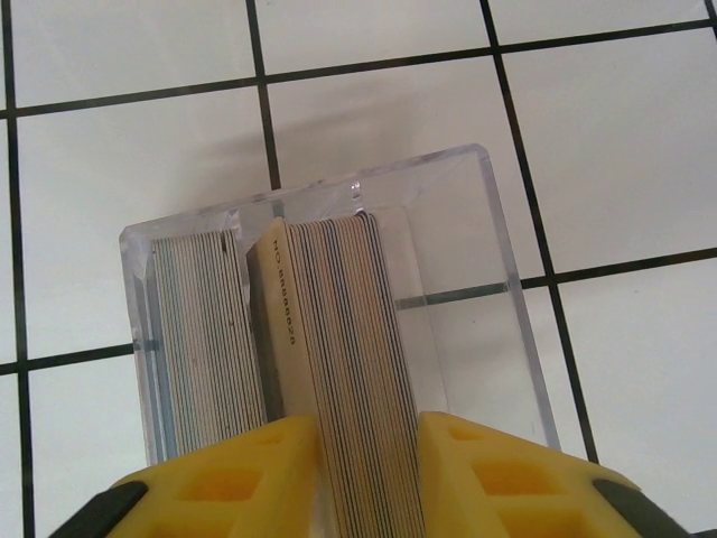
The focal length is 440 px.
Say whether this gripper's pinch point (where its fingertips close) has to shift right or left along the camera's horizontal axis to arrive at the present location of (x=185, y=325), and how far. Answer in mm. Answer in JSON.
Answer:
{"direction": "left", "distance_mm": 43}

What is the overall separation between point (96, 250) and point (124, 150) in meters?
0.041

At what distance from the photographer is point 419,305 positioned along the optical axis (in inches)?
6.60

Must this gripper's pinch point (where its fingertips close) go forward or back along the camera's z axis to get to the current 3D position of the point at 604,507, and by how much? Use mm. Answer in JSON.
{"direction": "back", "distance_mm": 36}

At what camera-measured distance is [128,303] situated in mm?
160

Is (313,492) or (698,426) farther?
(698,426)

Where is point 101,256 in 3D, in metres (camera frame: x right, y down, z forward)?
(-0.097, -0.007, 0.167)

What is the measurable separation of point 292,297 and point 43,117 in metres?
0.151

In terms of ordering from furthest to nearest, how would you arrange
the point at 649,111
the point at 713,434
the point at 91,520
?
the point at 649,111
the point at 713,434
the point at 91,520

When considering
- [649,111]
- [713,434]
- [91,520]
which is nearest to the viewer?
[91,520]

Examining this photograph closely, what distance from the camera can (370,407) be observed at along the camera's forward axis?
0.096 metres

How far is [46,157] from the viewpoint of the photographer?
0.564 ft

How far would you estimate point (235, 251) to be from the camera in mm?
108

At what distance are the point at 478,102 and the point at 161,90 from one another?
0.130m

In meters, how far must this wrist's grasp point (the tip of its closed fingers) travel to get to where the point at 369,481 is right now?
0.010

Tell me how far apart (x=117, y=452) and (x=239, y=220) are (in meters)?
0.094

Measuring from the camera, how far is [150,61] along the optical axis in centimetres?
18.0

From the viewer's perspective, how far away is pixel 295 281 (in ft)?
0.323

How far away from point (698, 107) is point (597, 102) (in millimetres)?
44

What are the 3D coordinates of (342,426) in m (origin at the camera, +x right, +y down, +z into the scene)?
(-0.003, 0.033, 0.095)

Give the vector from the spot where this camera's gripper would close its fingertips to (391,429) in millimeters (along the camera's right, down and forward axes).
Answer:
(5, -1, 3)

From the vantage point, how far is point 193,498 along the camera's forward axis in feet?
0.218

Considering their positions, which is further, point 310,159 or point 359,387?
point 310,159

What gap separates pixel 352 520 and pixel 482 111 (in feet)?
0.517

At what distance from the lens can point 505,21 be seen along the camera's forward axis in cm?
18.9

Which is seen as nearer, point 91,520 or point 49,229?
point 91,520

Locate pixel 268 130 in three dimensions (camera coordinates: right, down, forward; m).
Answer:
(-0.036, -0.057, 0.177)
